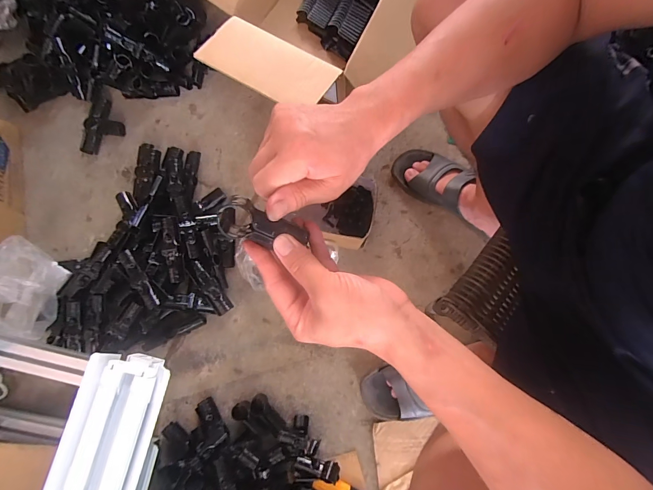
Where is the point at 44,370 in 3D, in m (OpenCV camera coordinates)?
(-0.482, 0.215, 0.567)

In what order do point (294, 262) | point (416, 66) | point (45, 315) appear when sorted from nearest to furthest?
1. point (294, 262)
2. point (416, 66)
3. point (45, 315)

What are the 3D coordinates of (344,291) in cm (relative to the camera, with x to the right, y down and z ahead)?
(1.4, 3.7, 26.2)

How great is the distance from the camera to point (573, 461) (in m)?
0.236

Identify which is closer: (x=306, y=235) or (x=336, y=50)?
(x=306, y=235)

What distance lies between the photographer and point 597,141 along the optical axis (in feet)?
1.240

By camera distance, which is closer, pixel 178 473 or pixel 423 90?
pixel 423 90

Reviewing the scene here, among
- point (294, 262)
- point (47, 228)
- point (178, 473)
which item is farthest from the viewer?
point (47, 228)

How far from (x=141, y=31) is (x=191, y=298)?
0.626 m

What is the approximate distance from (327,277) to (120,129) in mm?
805

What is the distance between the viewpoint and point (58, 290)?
71.3cm

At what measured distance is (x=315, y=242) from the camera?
32.1 cm

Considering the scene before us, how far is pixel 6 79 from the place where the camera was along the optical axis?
86.8 centimetres

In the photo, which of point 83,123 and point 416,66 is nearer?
point 416,66

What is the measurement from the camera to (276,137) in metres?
0.283

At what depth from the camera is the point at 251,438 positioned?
650 millimetres

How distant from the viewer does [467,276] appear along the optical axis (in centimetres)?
51.8

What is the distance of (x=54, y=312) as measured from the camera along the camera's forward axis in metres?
0.698

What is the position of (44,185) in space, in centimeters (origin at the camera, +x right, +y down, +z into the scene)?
(-68.0, -14.4, 80.1)

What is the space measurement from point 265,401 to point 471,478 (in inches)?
17.70

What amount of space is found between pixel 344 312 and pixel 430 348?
7.4 cm

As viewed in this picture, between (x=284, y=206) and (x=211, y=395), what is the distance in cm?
56.5

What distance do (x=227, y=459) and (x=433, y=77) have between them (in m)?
0.704
